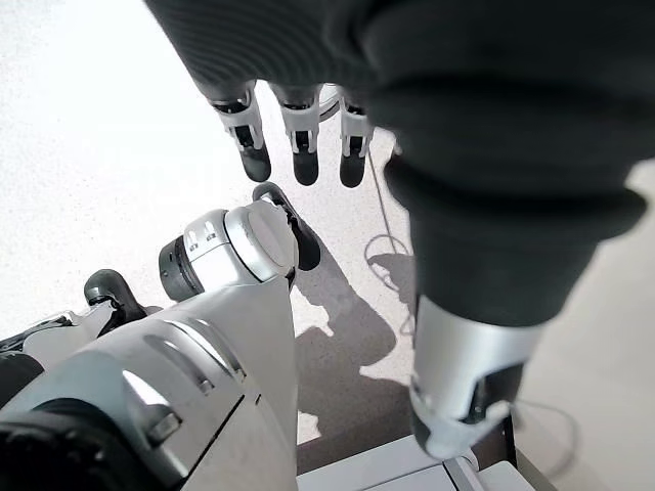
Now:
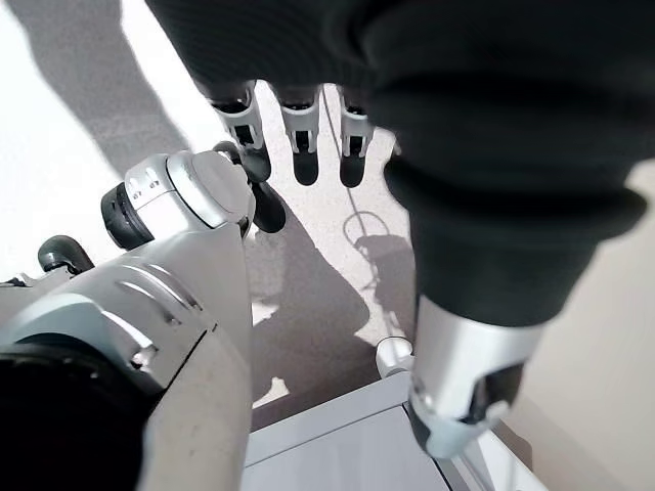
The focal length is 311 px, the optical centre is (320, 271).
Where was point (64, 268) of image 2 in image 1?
[108, 302]
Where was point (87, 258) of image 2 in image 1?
[129, 291]
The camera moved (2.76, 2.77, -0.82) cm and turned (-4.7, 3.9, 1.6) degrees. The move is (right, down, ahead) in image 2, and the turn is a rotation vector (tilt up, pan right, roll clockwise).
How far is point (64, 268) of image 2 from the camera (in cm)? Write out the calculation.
In image 1: (108, 302)
Lens distortion: too large to triangulate
Depth ~ 59.0 cm
